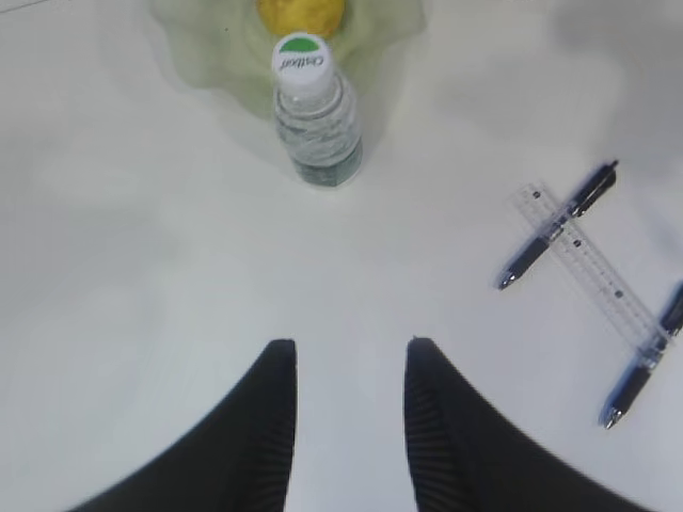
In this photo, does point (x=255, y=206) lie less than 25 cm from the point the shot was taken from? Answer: No
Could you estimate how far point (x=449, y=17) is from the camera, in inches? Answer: 18.6
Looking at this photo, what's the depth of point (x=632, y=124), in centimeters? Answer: 44.8
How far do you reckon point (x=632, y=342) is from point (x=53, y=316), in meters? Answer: 0.473
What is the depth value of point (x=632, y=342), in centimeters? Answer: 41.9
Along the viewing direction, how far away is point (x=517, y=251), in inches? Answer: 17.1
